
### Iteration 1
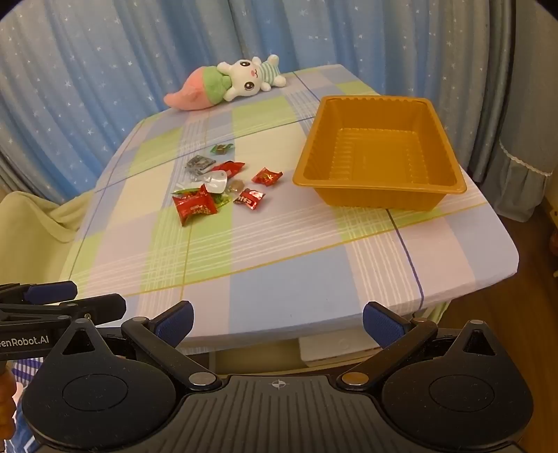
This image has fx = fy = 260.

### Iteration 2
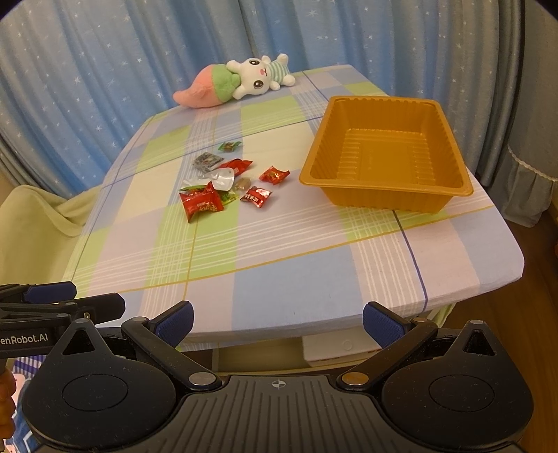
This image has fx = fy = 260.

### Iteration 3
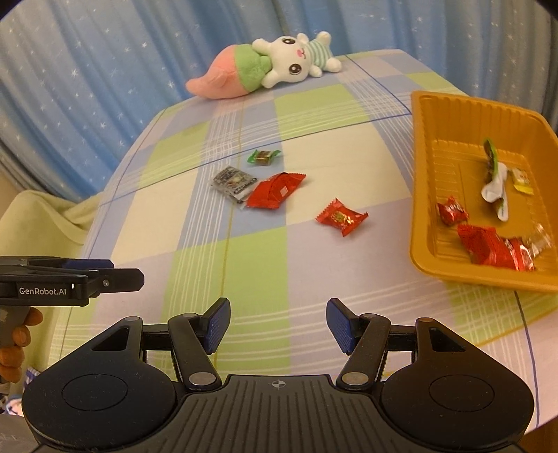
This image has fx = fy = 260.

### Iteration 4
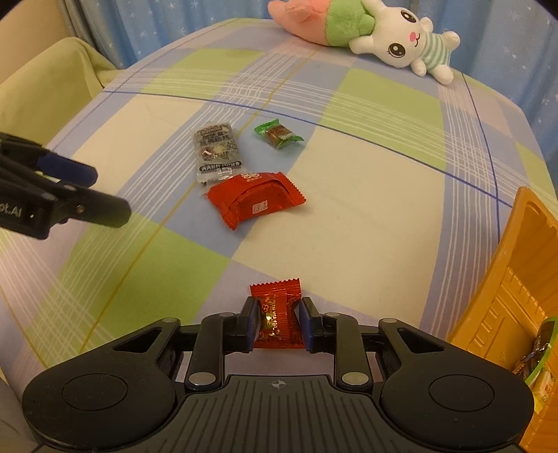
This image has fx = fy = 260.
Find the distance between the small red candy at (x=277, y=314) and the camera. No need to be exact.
5 inches

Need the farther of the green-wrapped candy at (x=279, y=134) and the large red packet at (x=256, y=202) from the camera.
The green-wrapped candy

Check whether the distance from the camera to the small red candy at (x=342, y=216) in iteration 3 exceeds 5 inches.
Yes

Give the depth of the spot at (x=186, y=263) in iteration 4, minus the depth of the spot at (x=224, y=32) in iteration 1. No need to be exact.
-19 inches

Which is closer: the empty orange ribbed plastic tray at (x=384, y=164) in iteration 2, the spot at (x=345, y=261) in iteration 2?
The spot at (x=345, y=261) in iteration 2

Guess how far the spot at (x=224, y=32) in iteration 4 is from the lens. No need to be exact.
18 inches

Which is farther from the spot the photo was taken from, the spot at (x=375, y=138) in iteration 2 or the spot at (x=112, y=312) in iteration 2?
The spot at (x=375, y=138) in iteration 2

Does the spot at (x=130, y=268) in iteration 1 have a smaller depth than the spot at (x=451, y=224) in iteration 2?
No

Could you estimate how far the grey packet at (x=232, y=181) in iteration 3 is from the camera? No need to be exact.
13 inches

